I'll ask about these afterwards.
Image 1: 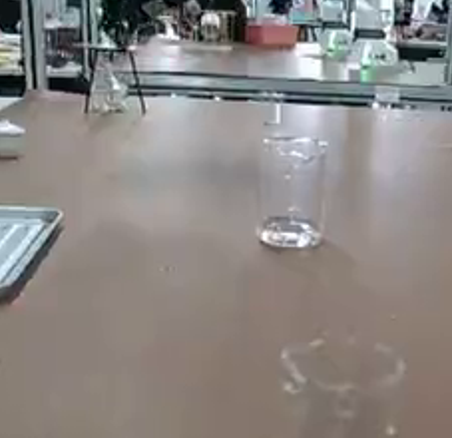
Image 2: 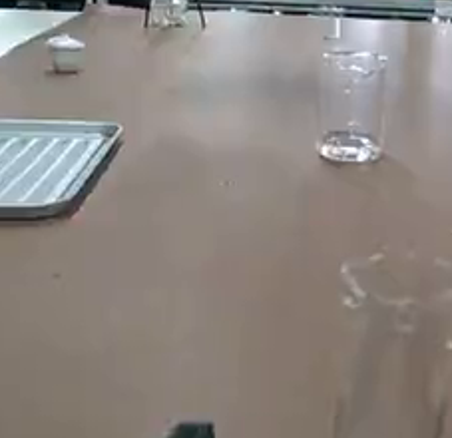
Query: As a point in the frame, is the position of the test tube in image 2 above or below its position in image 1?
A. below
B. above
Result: B.
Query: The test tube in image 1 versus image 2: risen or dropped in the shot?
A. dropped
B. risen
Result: A.
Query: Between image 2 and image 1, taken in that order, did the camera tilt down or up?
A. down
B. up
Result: B.
